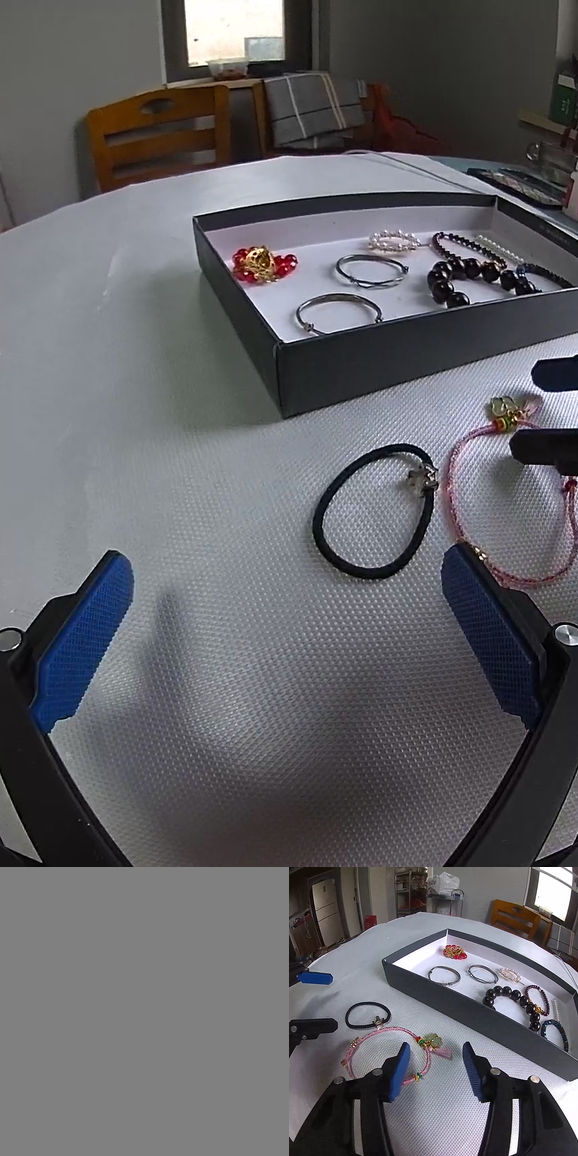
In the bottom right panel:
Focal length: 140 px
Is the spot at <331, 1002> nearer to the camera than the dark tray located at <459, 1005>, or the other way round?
The closer one is the dark tray located at <459, 1005>.
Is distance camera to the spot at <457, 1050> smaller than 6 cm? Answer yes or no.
no
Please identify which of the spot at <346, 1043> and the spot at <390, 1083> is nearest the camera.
The spot at <390, 1083> is closer to the camera.
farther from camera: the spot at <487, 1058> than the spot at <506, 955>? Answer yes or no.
no
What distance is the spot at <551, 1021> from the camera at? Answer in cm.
Roughly 14.2 cm from the viewpoint.
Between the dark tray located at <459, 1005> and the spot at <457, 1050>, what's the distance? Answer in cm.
Roughly 4.4 cm.
